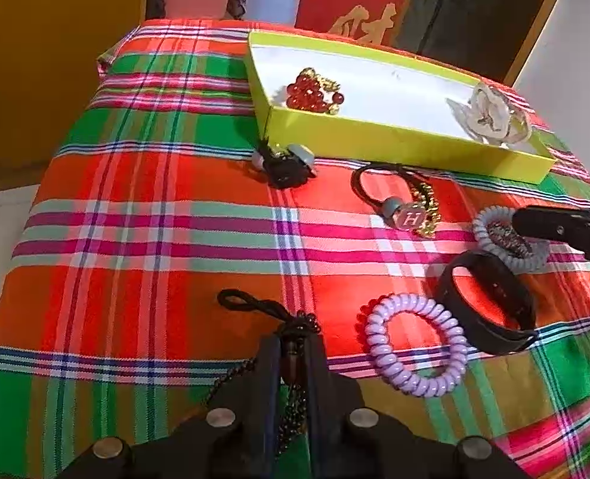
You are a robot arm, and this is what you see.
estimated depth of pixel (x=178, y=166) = 0.202 metres.
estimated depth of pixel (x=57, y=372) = 0.115 metres.
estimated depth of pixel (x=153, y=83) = 0.262 metres.
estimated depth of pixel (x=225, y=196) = 0.195 metres.
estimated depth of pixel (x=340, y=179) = 0.226 metres.
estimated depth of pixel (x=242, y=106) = 0.262 metres.
